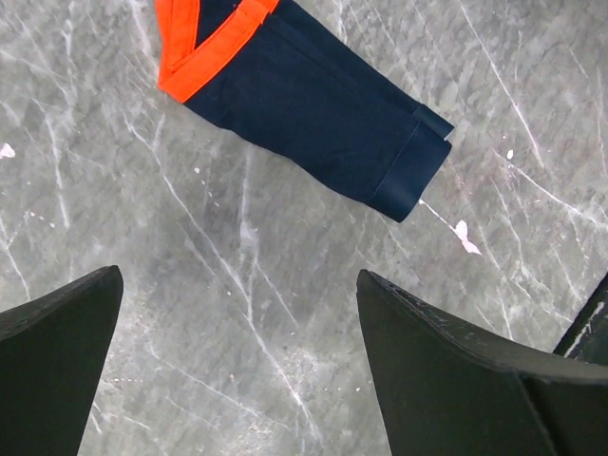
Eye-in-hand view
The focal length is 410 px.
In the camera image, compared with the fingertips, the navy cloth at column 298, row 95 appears higher.
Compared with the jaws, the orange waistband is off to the left.
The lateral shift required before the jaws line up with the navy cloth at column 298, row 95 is 37 mm to the right.
